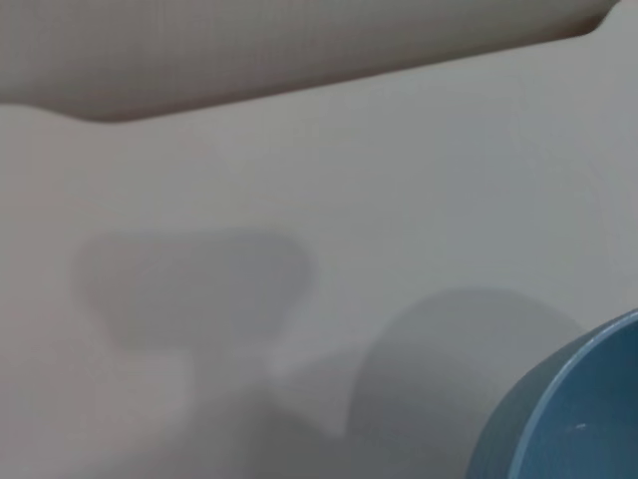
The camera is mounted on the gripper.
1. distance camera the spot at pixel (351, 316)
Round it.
About 0.28 meters.
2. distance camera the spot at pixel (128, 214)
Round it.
About 0.28 meters.
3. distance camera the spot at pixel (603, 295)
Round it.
About 0.31 meters.
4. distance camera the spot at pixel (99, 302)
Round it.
About 0.26 meters.
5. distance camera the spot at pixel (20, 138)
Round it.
About 0.29 meters.
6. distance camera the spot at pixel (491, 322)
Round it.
About 0.29 meters.
